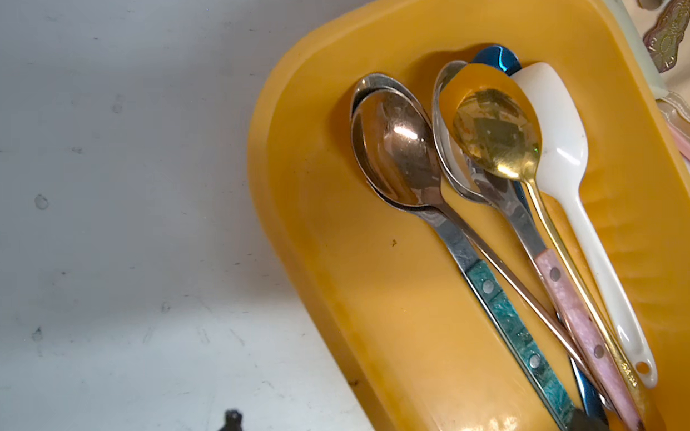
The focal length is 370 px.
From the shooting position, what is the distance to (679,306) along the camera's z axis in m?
0.161

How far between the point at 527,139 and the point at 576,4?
0.056 m

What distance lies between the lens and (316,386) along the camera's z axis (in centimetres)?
17.8

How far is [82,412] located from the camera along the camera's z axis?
0.166 metres

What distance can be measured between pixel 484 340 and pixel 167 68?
0.194 m

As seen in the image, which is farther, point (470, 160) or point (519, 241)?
point (519, 241)

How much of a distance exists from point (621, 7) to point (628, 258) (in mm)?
142

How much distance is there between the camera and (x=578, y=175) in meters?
0.175

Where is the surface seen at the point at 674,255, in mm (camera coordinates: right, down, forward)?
(159, 18, 156)

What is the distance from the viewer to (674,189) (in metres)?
0.147

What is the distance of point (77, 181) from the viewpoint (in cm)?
17.4

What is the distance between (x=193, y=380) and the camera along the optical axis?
0.172 m

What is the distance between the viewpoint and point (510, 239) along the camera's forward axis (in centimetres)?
18.9

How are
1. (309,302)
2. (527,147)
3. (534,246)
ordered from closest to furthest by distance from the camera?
1. (309,302)
2. (527,147)
3. (534,246)

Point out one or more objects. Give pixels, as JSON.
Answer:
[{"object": "storage box", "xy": [282, 187]}]

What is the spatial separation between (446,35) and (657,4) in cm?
16.9

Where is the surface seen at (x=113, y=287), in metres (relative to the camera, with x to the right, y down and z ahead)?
(-0.093, 0.028, 0.171)

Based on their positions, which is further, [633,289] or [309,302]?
[633,289]
